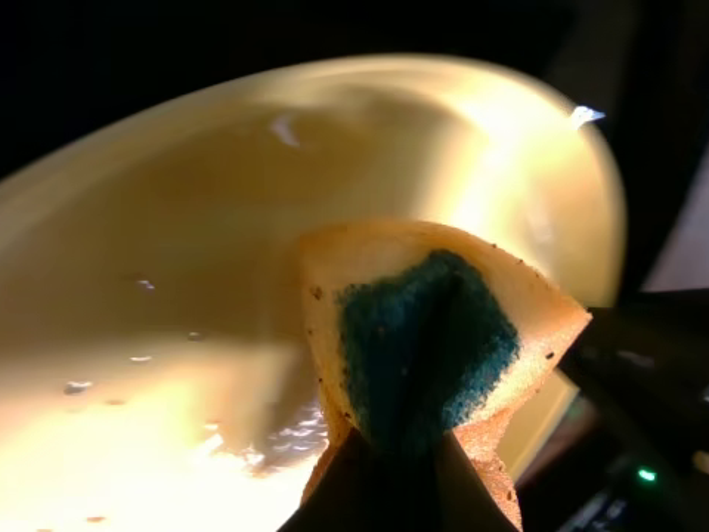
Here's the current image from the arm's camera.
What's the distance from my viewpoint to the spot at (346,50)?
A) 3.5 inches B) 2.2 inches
A)
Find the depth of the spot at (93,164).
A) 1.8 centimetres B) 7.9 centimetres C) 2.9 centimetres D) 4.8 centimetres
B)
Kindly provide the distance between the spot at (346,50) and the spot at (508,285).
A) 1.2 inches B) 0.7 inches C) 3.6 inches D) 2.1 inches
D)
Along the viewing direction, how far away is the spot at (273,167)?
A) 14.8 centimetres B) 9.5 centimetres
B)
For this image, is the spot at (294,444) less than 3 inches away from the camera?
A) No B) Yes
A)
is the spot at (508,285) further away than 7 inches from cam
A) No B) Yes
A)
